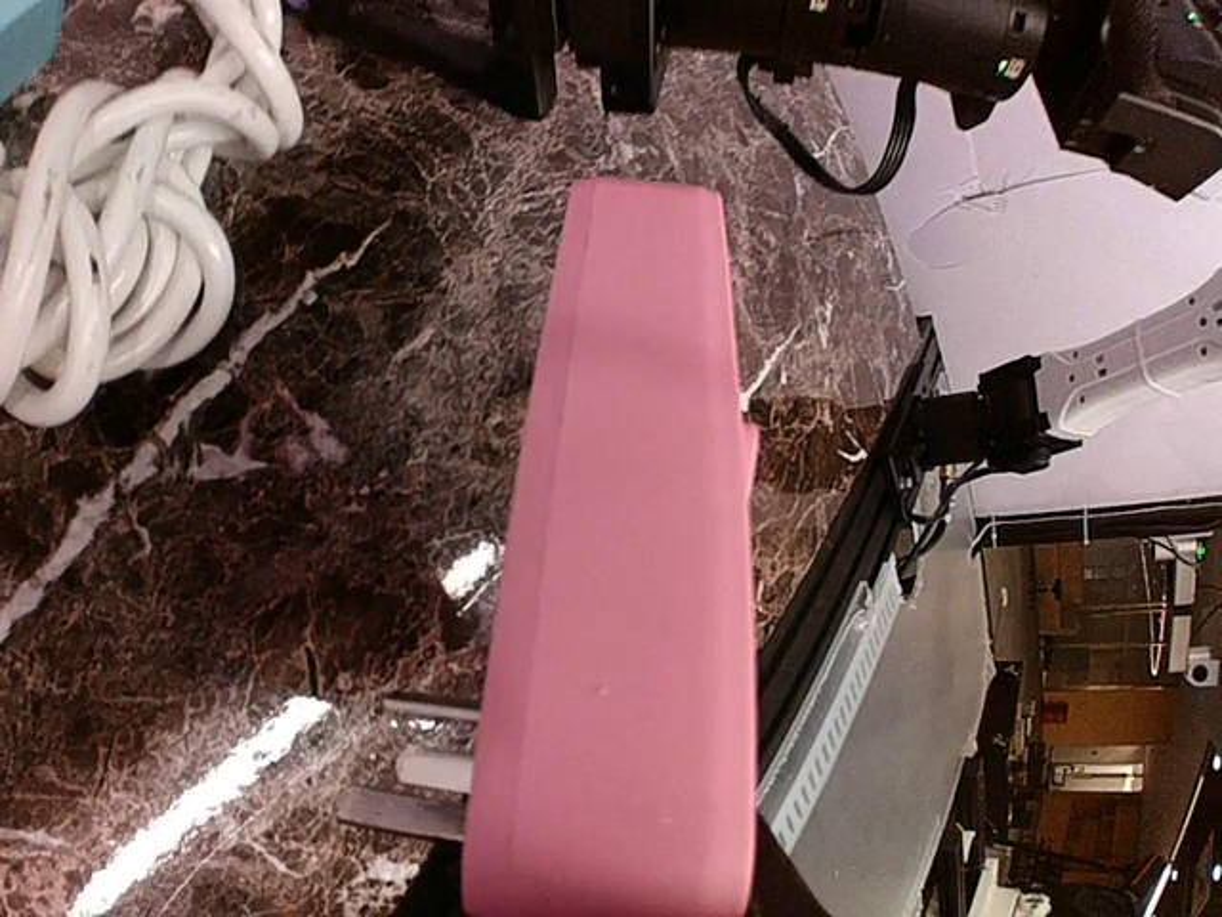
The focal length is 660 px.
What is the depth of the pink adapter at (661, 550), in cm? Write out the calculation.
Physical size ≈ 2.9 cm
Opposite edges: (507, 547), (751, 553)
Size in the image = sqrt((751 - 507)^2 + (553 - 547)^2) = 244 px
Depth = focal length * physical size / size in the image = 660 * 2.9 / 244 = 7.8 cm
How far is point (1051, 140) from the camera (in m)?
0.51
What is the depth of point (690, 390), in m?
0.09
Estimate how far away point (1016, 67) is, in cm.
13.0
